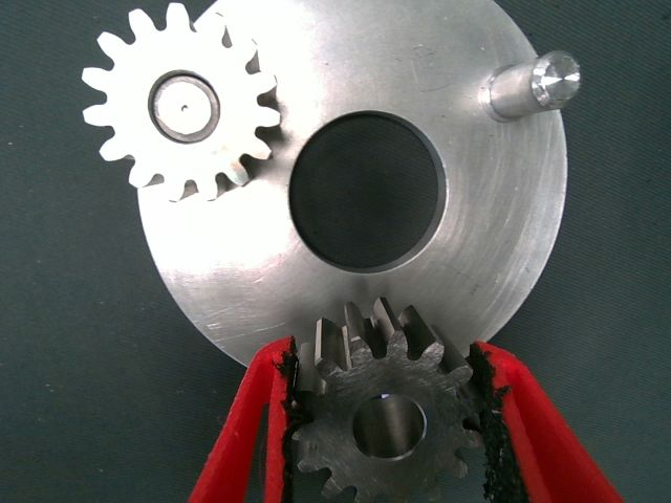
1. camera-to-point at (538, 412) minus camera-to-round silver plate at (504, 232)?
-6.5 centimetres
